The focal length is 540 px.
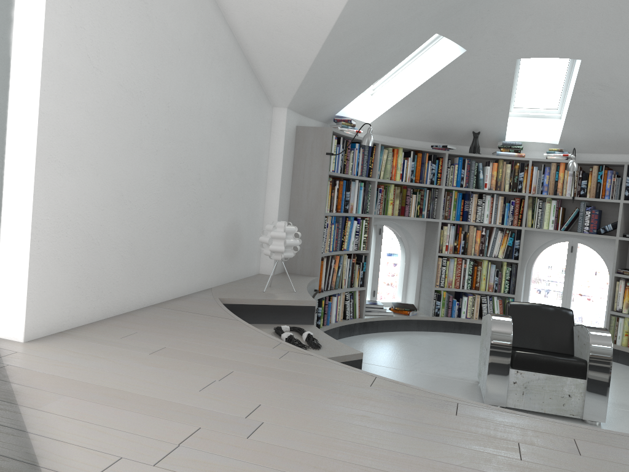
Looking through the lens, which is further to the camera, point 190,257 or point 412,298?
point 412,298

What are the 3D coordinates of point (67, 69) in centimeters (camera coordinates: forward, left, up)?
(245, 111, 68)

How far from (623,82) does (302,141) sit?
10.1 ft

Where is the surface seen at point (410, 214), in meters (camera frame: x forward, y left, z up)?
(6.12, -1.08, 0.05)

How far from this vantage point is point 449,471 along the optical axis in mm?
1555

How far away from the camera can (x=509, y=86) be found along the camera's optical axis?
18.4 ft

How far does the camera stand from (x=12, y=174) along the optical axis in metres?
2.36

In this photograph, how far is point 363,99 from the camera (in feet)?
18.9

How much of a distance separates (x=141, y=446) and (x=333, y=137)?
3.83 metres

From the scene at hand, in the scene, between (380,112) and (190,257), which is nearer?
(190,257)

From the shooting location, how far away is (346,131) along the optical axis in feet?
17.7

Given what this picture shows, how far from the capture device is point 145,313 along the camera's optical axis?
3.06 metres

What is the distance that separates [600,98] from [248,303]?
161 inches

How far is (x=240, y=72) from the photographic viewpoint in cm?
410

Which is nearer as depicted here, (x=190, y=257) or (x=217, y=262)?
(x=190, y=257)

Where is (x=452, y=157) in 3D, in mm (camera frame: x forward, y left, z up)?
(6436, -1630, 733)

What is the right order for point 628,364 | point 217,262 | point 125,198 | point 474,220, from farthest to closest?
1. point 474,220
2. point 628,364
3. point 217,262
4. point 125,198

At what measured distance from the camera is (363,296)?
5.78 metres

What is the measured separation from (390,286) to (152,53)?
80.4 ft

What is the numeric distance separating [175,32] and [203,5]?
383 mm

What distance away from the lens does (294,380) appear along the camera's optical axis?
2188 mm

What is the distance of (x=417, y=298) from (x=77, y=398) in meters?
5.11

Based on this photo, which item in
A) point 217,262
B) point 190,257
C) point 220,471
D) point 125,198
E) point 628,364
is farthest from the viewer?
point 628,364
